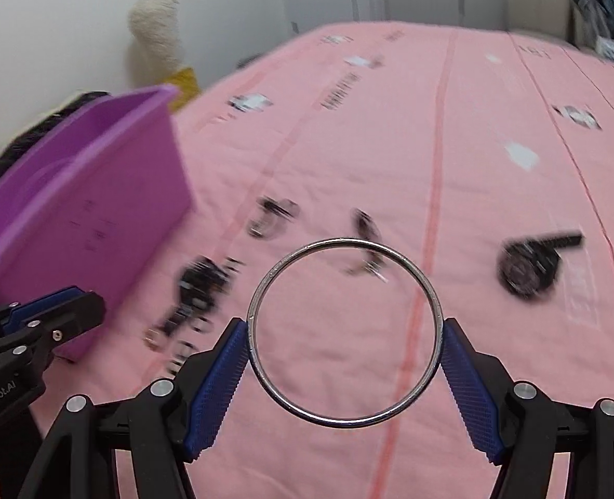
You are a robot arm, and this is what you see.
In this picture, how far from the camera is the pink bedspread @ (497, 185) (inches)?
14.7 inches

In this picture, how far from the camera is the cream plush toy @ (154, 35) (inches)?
49.2 inches

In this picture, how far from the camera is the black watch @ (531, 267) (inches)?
9.7 inches

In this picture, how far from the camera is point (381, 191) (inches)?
16.0 inches

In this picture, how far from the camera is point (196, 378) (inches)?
3.3 inches

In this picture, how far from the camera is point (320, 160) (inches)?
18.7 inches

